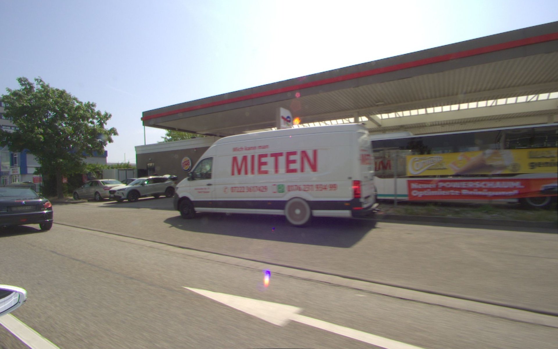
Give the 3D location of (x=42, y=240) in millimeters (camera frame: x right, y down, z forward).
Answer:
(-6980, 1706, 8403)

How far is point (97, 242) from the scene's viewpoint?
759 cm

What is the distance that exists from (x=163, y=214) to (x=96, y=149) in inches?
606

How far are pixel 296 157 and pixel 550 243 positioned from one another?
5855 millimetres

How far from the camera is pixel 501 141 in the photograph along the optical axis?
1013 centimetres

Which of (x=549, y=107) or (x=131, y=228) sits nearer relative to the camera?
(x=131, y=228)

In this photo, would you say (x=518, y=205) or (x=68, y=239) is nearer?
(x=68, y=239)

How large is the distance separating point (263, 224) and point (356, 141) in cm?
379

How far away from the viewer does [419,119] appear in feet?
70.8

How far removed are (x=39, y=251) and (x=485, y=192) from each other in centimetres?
1240

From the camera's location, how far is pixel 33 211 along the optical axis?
8308 millimetres

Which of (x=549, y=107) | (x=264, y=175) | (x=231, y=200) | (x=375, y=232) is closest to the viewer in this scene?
(x=375, y=232)

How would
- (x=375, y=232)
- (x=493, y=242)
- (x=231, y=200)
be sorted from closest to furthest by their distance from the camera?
1. (x=493, y=242)
2. (x=375, y=232)
3. (x=231, y=200)

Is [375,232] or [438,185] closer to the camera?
[375,232]

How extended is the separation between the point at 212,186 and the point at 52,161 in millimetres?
16063

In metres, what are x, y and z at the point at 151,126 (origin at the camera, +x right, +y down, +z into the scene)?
(-8.72, -3.49, 19.44)

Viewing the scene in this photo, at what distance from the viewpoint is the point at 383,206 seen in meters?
12.6

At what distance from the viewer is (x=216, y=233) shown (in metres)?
7.93

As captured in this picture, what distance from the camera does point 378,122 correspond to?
2184 centimetres

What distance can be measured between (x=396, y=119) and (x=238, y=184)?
57.8 feet

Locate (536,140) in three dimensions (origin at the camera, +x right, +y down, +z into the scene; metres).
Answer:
(8.75, -1.27, 9.70)

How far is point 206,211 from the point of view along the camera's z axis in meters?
9.79

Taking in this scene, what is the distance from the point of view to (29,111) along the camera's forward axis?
19743 millimetres
